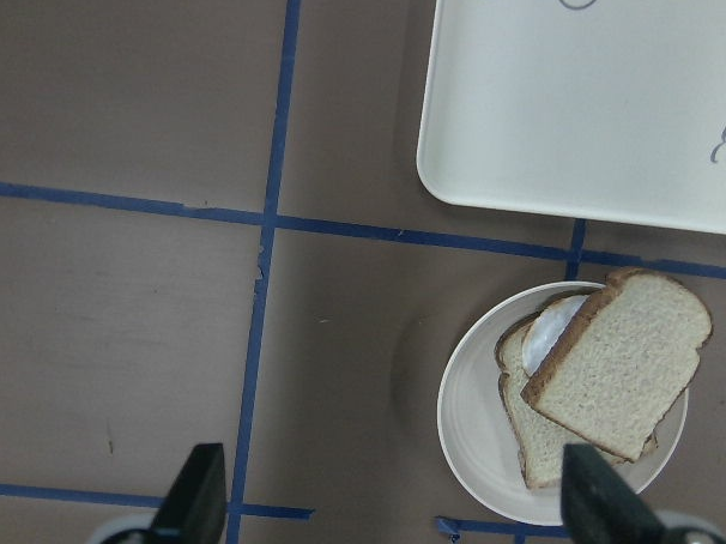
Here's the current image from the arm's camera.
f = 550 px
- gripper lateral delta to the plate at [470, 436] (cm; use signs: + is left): -9
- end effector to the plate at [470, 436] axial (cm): 27
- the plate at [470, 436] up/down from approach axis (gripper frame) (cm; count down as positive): 11
